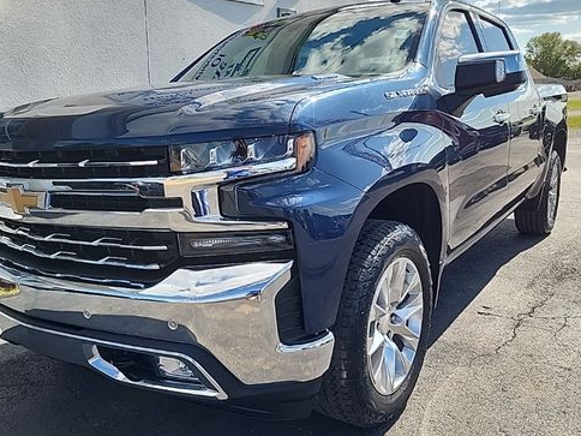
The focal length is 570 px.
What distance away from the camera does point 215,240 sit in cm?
196

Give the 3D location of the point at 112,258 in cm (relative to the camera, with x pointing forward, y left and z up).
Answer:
(213, 66, -15)

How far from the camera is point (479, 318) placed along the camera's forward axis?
3846mm

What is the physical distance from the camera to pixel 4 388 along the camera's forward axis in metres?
3.26

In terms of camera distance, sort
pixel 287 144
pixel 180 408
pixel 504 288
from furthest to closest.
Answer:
pixel 504 288, pixel 180 408, pixel 287 144

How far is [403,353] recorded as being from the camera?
8.82 ft

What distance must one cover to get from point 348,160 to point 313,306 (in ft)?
1.93

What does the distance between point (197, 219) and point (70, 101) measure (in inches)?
40.9

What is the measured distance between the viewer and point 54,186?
2172 mm

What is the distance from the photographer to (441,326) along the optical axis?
374 cm

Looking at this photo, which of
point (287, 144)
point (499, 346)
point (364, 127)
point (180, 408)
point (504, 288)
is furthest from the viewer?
point (504, 288)

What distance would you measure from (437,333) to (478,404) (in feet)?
2.84

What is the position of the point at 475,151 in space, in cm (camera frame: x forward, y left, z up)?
(338, -109, 39)

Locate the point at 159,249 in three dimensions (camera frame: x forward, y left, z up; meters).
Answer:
(2.01, 0.46, -0.11)

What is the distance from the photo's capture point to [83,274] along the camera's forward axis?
7.14 feet

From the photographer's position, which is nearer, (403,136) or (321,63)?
(403,136)

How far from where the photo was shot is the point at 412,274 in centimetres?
269

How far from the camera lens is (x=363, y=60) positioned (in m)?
3.14

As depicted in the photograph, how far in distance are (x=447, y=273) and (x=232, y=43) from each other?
2.54 meters

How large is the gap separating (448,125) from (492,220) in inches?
53.9

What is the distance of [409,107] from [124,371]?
1730 millimetres
